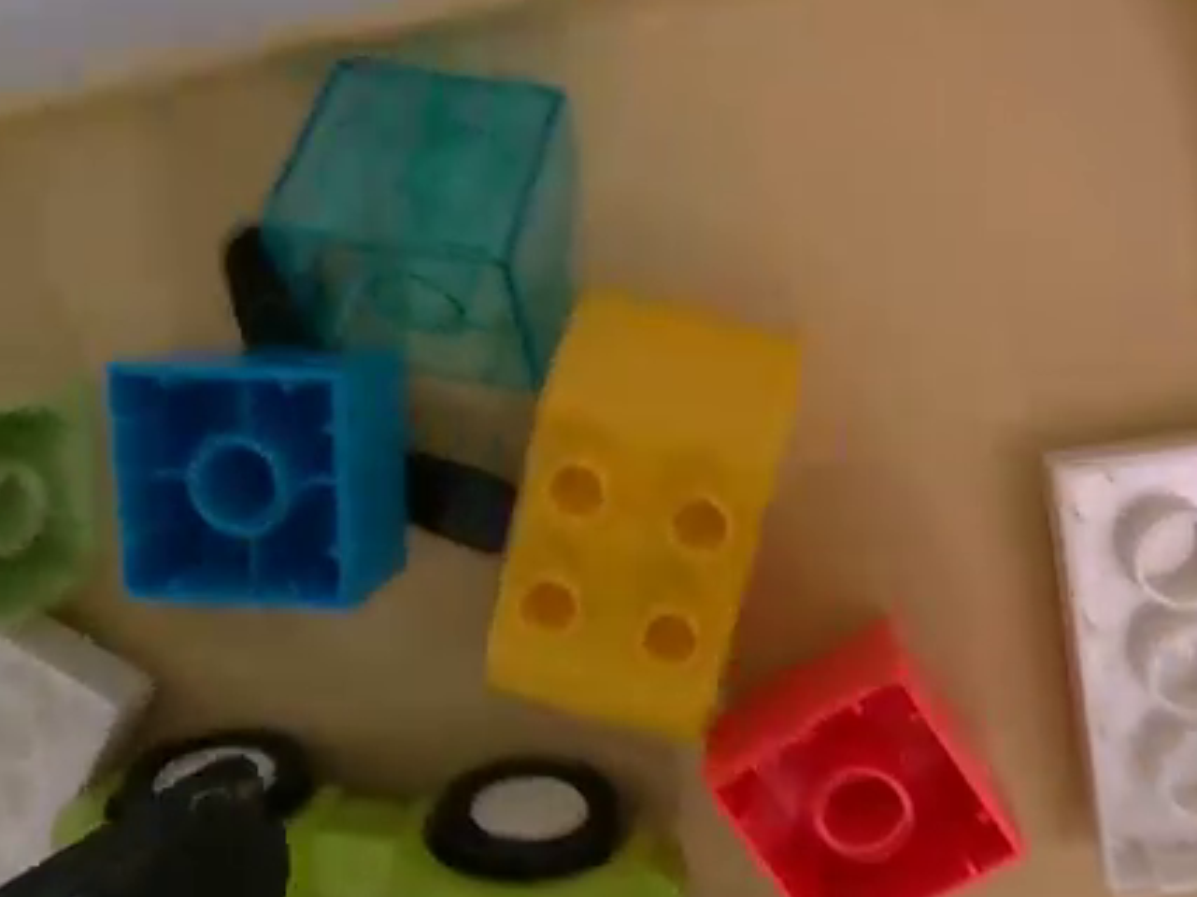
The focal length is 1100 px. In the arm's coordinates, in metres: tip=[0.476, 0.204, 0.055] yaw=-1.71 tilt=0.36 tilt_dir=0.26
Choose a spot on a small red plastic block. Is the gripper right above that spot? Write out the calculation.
Small red plastic block: at (864, 783)
Where the gripper would land: (809, 600)
Offset right in the picture ≈ 0.009 m
Offset up in the picture ≈ -0.021 m
Picture right, in the arm's axes = (cos(yaw), sin(yaw)) = (cos(-1.71), sin(-1.71)) = (-0.139, -0.990)
Picture up, in the arm's axes = (-sin(yaw), cos(yaw)) = (0.990, -0.139)
Move = offset right × picture right + offset up × picture up = 0.009 × (-0.139, -0.990) + (-0.021) × (0.990, -0.139) = (-0.022, -0.006) m
New position = tip + move = (0.476, 0.204) + (-0.022, -0.006) = (0.454, 0.198) m
Distance to move = √((-0.022)² + (-0.006)²) = 0.023 m
Lined up (within 0.02 m)? 0.023 ≥ 0.02, so no
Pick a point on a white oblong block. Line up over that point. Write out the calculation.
White oblong block: at (1187, 657)
Where the gripper would land: (809, 600)
Offset right in the picture ≈ 0.053 m
Offset up in the picture ≈ -0.005 m
Picture right, in the arm's axes = (cos(yaw), sin(yaw)) = (cos(-1.71), sin(-1.71)) = (-0.139, -0.990)
Picture up, in the arm's axes = (-sin(yaw), cos(yaw)) = (0.990, -0.139)
Move = offset right × picture right + offset up × picture up = 0.053 × (-0.139, -0.990) + (-0.005) × (0.990, -0.139) = (-0.012, -0.052) m
New position = tip + move = (0.476, 0.204) + (-0.012, -0.052) = (0.464, 0.152) m
Distance to move = √((-0.012)² + (-0.052)²) = 0.053 m
Already lined up (within 0.02 m)? 0.053 ≥ 0.02, so no
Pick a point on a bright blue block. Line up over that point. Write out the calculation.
Bright blue block: at (262, 483)
Where the gripper would land: (809, 600)
Offset right in the picture ≈ -0.072 m
Offset up in the picture ≈ 0.020 m
Picture right, in the arm's axes = (cos(yaw), sin(yaw)) = (cos(-1.71), sin(-1.71)) = (-0.139, -0.990)
Picture up, in the arm's axes = (-sin(yaw), cos(yaw)) = (0.990, -0.139)
Move = offset right × picture right + offset up × picture up = -0.072 × (-0.139, -0.990) + 0.020 × (0.990, -0.139) = (0.030, 0.068) m
New position = tip + move = (0.476, 0.204) + (0.030, 0.068) = (0.506, 0.272) m
Distance to move = √(0.030² + 0.068²) = 0.074 m
Already lined up (within 0.02 m)? 0.074 ≥ 0.02, so no
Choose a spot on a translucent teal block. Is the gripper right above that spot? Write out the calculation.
Translucent teal block: at (419, 211)
Where the gripper would land: (809, 600)
Offset right in the picture ≈ -0.047 m
Offset up in the picture ≈ 0.056 m
Picture right, in the arm's axes = (cos(yaw), sin(yaw)) = (cos(-1.71), sin(-1.71)) = (-0.139, -0.990)
Picture up, in the arm's axes = (-sin(yaw), cos(yaw)) = (0.990, -0.139)
Move = offset right × picture right + offset up × picture up = -0.047 × (-0.139, -0.990) + 0.056 × (0.990, -0.139) = (0.062, 0.039) m
New position = tip + move = (0.476, 0.204) + (0.062, 0.039) = (0.538, 0.243) m
Distance to move = √(0.062² + 0.039²) = 0.073 m
Lined up (within 0.02 m)? 0.073 ≥ 0.02, so no
